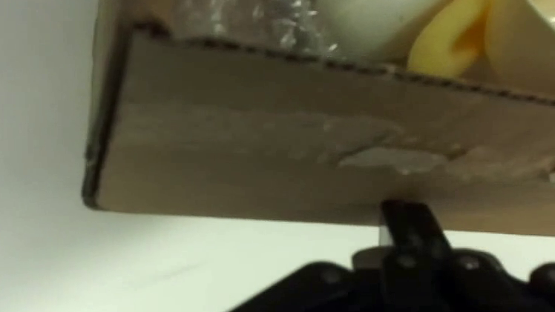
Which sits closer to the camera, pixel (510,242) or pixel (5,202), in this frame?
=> pixel (5,202)
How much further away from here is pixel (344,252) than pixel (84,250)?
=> roughly 35 mm
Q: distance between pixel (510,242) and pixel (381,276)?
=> roughly 210 mm
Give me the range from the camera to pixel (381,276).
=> roughly 121 mm
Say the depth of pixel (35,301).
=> roughly 228 mm
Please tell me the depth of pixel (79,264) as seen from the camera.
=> roughly 232 mm
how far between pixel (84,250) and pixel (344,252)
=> roughly 120 mm
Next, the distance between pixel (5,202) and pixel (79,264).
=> roughly 38 mm
